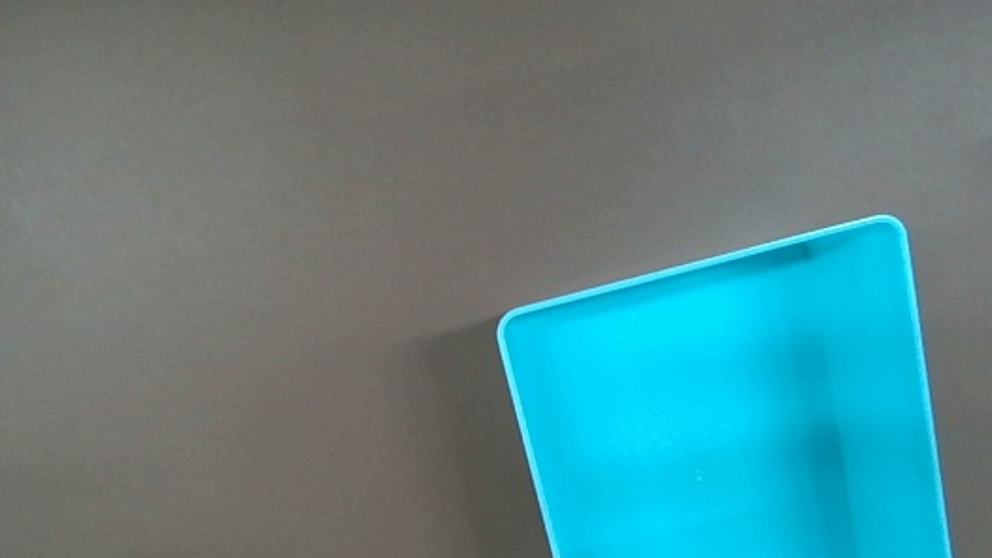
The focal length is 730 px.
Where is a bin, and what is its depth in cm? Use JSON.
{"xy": [732, 498], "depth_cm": 54.1}
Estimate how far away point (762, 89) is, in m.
0.492
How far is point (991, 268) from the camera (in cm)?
51.8
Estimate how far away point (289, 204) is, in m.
0.496
